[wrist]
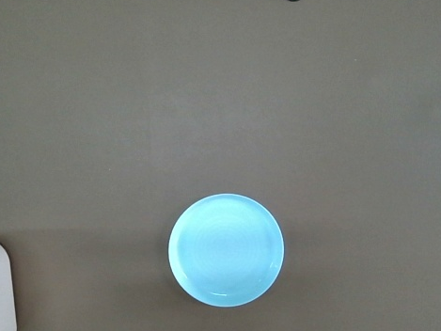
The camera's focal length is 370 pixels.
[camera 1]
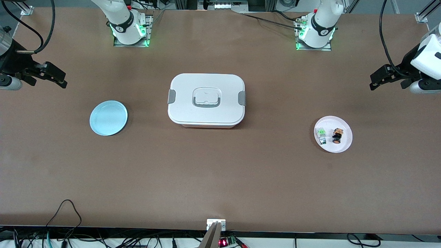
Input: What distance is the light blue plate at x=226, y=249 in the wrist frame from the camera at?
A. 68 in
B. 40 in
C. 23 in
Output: C.
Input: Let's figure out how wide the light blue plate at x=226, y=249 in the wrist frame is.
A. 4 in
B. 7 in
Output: B.
